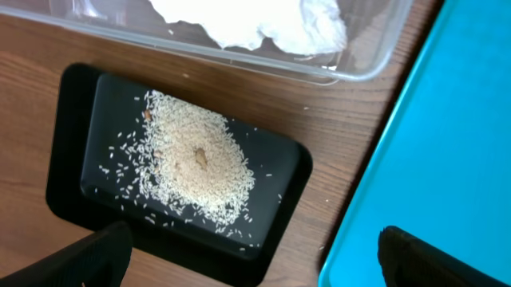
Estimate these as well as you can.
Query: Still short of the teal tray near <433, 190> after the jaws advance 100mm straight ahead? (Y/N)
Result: Y
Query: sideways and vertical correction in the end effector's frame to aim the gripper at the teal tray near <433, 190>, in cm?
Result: right by 19.5cm / down by 9.7cm
